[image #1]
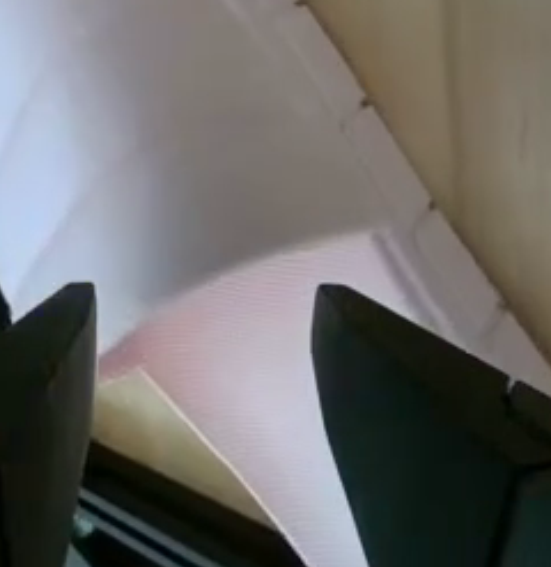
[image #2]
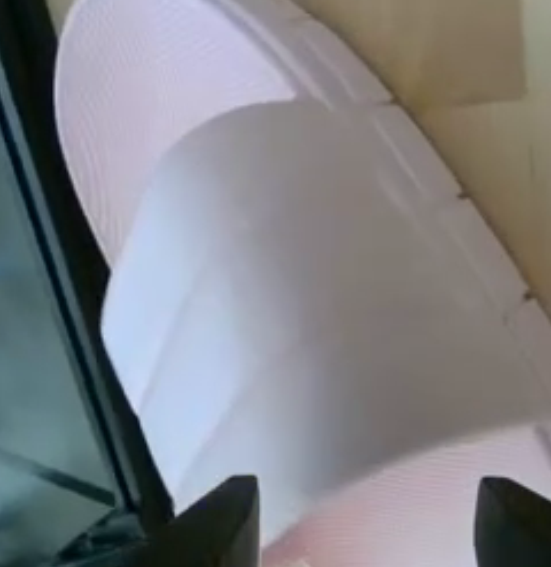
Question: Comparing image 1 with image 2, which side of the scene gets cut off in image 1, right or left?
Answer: left

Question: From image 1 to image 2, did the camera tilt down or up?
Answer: up

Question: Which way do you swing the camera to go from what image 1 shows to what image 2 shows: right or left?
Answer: left

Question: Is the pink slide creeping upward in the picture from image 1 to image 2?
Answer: no

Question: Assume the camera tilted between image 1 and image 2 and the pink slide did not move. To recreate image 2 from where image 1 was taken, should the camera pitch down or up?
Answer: up

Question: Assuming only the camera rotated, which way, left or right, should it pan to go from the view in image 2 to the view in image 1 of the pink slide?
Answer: right

